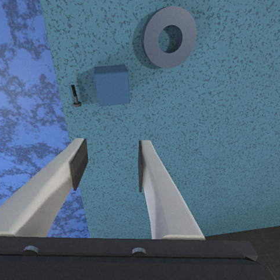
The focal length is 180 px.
Could you check which is nearer to the camera, the bolt at (76, 103) or the block at (112, 85)?
Answer:
the block
Under 8 in from the camera, pixel (122, 187)? (yes/no)
Answer:
no
I want to know how far pixel (59, 148) is from the camera.
Answer:
49.7 in
